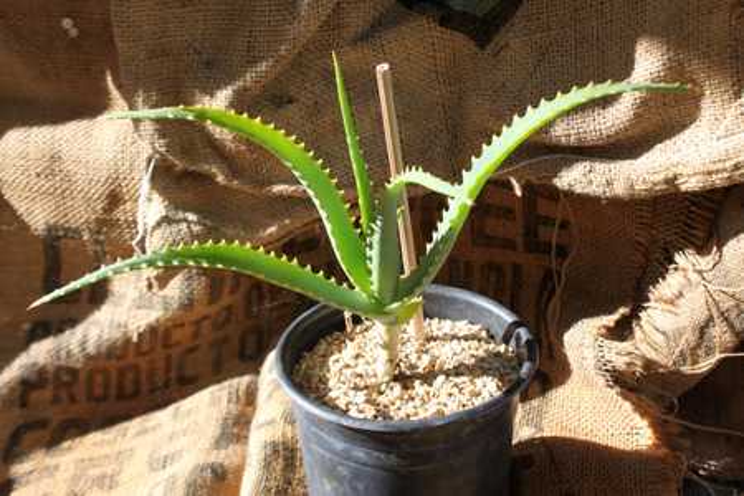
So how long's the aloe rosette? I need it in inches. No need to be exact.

Somewhere around 17 inches.

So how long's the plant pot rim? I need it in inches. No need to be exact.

Looks like 7 inches.

